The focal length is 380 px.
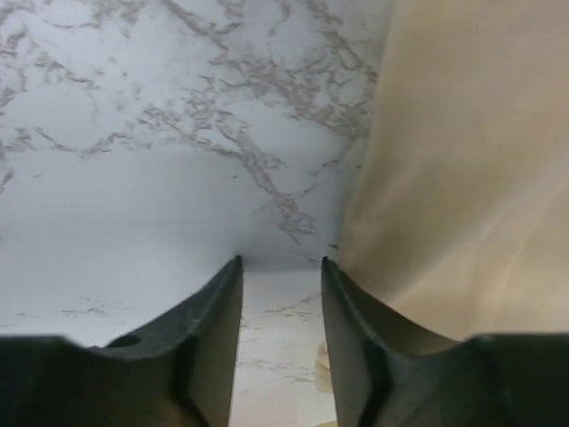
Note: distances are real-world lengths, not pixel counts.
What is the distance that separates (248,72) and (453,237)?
0.10 metres

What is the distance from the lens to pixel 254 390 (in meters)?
0.24

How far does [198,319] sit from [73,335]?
0.437 feet

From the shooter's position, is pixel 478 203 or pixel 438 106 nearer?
pixel 438 106

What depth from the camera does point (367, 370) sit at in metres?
0.07

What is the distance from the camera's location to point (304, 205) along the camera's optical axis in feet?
0.44

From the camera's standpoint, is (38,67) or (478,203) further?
(478,203)

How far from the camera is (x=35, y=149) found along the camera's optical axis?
112mm

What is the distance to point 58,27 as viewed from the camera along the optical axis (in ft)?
0.29

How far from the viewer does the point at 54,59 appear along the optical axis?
0.09 metres

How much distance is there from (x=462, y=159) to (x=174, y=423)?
0.367ft

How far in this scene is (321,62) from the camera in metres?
0.10

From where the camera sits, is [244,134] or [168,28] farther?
[244,134]

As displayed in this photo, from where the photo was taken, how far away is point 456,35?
96 millimetres

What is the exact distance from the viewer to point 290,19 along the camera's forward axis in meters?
0.09

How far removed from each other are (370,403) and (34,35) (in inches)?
4.33

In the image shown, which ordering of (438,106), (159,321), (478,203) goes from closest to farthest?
(159,321), (438,106), (478,203)

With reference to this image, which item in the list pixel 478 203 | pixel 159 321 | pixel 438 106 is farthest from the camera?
pixel 478 203

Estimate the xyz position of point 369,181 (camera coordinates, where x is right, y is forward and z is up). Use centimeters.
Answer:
(2.9, 12.7, 1.1)

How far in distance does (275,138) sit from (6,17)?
7.1cm

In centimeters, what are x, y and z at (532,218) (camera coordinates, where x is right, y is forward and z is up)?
(9.7, 14.6, -0.2)

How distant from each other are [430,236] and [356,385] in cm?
8.6

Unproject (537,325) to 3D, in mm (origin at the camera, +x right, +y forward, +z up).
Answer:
(137, 199, -61)
